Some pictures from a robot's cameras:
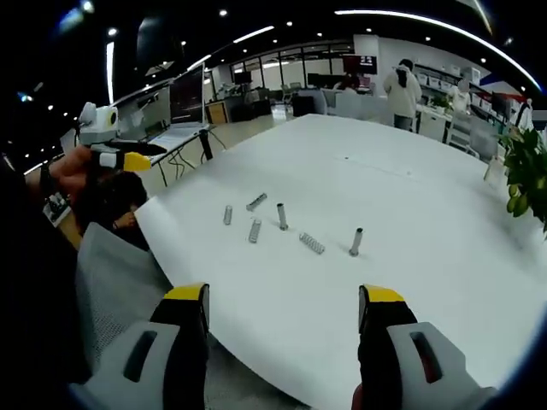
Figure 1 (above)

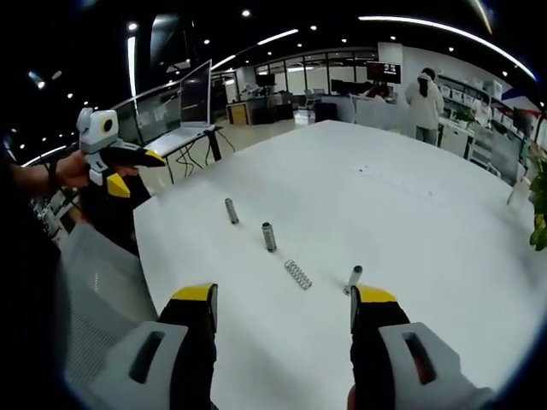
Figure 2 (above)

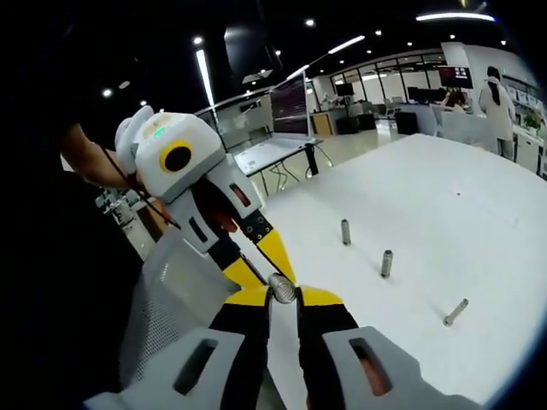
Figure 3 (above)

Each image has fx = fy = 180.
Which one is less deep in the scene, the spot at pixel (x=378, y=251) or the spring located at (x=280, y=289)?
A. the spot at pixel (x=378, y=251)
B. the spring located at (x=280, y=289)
B. the spring located at (x=280, y=289)
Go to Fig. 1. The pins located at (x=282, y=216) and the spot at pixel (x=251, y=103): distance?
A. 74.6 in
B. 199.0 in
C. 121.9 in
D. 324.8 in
B. 199.0 in
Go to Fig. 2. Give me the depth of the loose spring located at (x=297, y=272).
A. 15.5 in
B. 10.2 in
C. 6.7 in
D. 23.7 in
B. 10.2 in
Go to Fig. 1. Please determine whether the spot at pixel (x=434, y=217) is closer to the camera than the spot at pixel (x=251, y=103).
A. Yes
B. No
A. Yes
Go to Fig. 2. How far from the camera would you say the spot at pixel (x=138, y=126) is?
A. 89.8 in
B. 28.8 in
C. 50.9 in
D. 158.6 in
D. 158.6 in
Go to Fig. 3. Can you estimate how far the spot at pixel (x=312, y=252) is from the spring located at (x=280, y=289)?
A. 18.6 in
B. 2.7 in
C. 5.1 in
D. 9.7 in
D. 9.7 in
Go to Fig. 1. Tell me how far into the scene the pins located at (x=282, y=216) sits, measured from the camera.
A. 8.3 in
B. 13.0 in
B. 13.0 in
